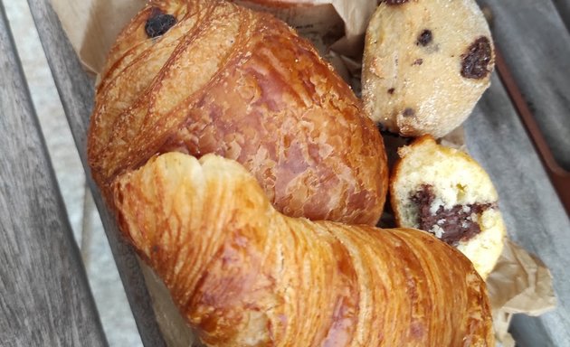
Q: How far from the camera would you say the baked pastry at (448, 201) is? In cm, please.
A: 33.8 cm.
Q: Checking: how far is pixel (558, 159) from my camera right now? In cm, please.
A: 39.7 cm.
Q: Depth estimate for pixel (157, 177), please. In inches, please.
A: 11.0 in.
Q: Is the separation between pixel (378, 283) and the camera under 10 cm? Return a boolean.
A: False
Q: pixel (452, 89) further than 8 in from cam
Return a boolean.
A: True
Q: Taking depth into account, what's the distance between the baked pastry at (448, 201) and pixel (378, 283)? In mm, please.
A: 63 mm.
